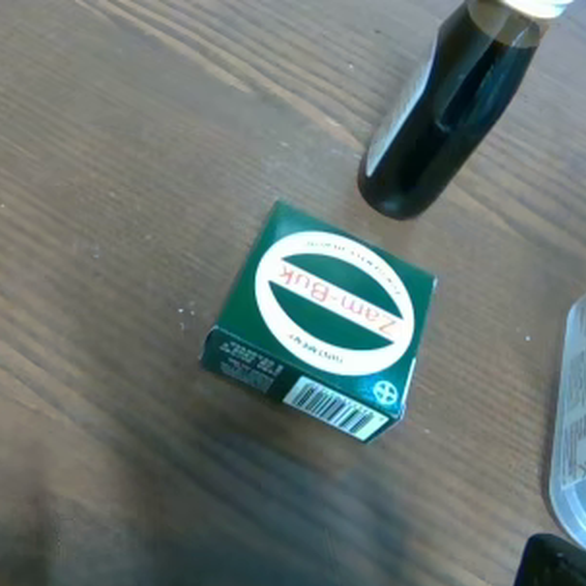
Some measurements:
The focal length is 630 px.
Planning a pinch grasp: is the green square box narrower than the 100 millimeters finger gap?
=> yes
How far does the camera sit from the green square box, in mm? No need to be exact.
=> approx. 198 millimeters
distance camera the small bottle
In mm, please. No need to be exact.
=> approx. 216 millimeters
